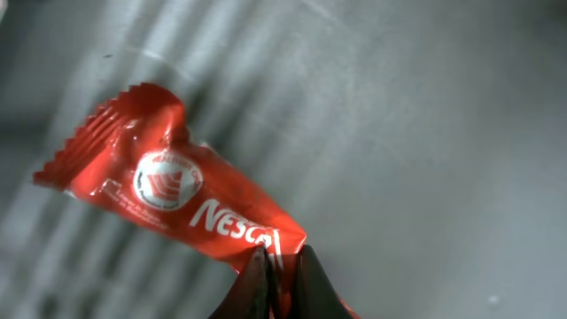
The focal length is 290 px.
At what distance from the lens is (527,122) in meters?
0.10

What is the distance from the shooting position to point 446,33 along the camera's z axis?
92 millimetres

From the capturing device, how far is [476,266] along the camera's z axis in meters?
0.11

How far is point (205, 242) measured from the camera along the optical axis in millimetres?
88

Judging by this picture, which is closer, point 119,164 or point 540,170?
point 119,164

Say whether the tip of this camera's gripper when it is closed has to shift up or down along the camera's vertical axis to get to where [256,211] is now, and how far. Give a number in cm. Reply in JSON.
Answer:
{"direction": "up", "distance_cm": 1.8}

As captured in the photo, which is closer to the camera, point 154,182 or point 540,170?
point 154,182

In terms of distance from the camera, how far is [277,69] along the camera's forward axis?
0.285 feet

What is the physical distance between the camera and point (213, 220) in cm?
8.7

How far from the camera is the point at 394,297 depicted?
10.7 cm

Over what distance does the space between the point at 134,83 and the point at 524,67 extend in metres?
0.13

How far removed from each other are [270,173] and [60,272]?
75mm

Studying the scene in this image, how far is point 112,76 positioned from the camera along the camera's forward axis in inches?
3.32

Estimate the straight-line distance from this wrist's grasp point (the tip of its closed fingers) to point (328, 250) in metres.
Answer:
0.02

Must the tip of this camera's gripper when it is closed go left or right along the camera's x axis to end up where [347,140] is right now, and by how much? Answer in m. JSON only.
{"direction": "right", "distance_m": 0.022}

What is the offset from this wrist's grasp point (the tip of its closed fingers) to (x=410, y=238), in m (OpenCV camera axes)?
(0.046, -0.005, 0.008)

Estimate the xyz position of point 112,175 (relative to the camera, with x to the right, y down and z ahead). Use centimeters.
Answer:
(-5.0, 0.5, 8.3)

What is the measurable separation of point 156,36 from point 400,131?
0.08m

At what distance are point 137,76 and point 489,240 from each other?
0.443ft

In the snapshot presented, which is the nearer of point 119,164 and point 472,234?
point 119,164

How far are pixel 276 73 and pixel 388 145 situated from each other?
0.143 ft

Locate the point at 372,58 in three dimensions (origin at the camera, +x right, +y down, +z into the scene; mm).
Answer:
(28, -32, 90)

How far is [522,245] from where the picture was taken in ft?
0.36

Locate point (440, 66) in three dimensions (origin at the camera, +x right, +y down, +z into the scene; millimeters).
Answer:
(51, -31, 93)

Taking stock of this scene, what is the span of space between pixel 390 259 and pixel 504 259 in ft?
0.15
